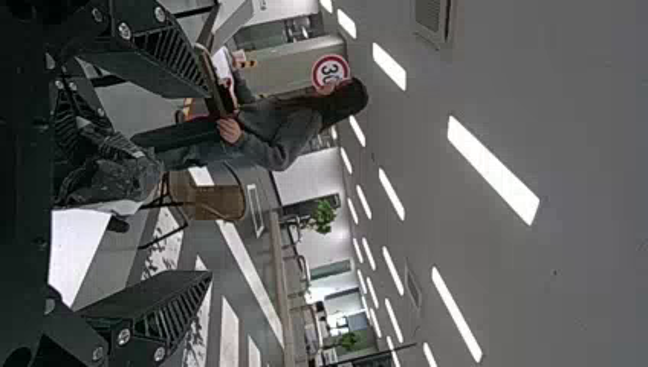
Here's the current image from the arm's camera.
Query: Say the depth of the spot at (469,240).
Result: Estimated at 137.1 inches.
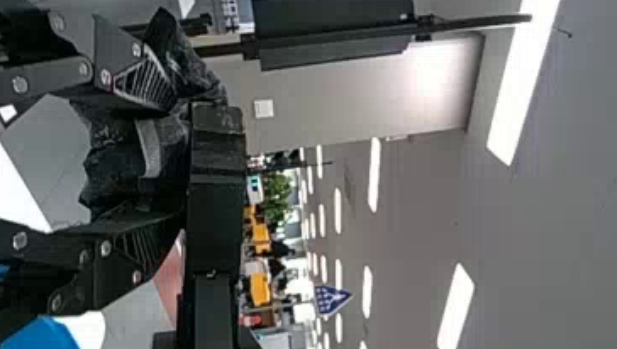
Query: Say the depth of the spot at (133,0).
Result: Estimated at 142.0 inches.
